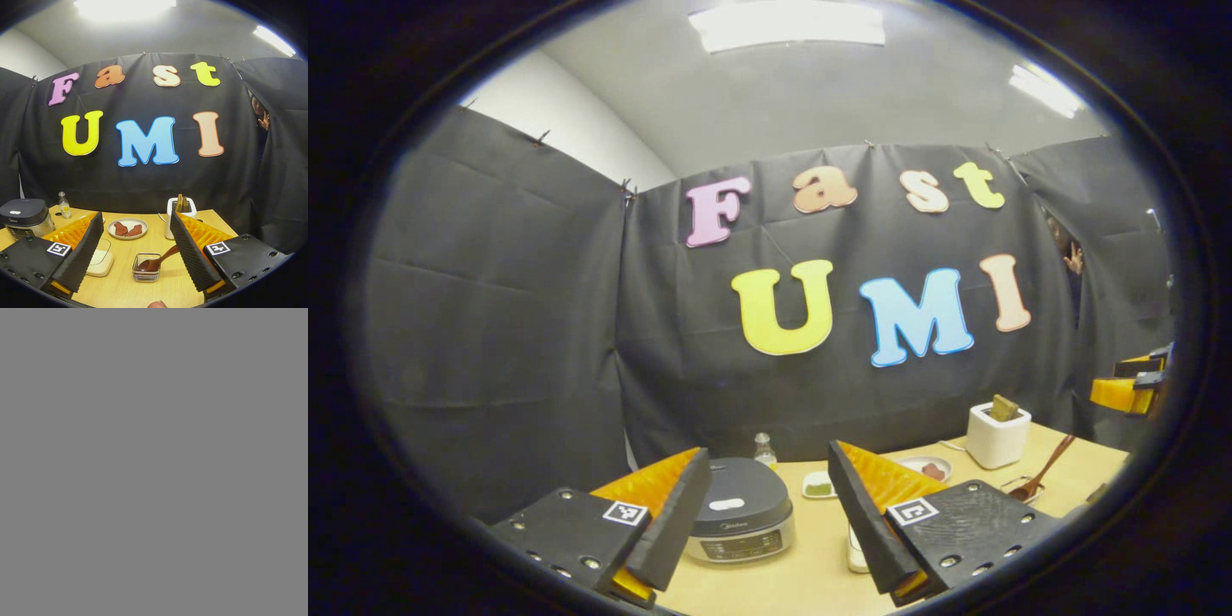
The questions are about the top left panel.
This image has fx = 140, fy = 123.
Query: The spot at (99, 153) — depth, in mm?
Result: about 844 mm
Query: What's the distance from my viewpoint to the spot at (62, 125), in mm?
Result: about 826 mm
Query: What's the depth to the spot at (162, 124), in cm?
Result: about 84.0 cm
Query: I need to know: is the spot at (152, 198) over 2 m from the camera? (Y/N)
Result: N
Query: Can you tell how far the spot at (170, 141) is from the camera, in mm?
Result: about 835 mm
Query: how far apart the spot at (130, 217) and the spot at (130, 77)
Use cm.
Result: about 109.5 cm
